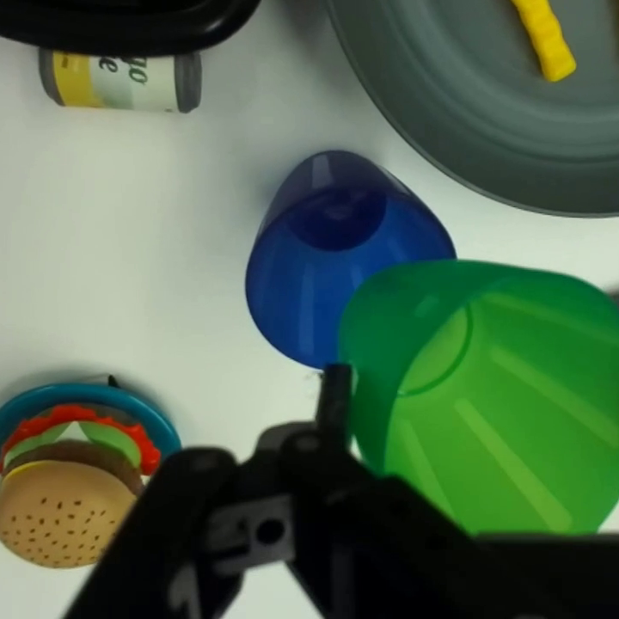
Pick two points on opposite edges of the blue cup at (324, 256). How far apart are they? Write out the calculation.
Physical size ≈ 7.2 cm
Edges: (253, 318), (405, 186)
Apparent size = √((405 − 253)² + (318 − 186)²) = 201 px
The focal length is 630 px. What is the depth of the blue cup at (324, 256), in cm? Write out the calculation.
Distance from the camera = focal length × physical size / apparent size = 630 × 7.2 / 201 = 22.6 cm
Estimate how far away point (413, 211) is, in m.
0.22
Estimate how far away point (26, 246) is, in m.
0.29
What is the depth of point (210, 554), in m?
0.10
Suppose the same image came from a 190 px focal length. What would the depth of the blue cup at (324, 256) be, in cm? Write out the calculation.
Distance from the camera = focal length × physical size / apparent size = 190 × 7.2 / 201 = 6.8 cm
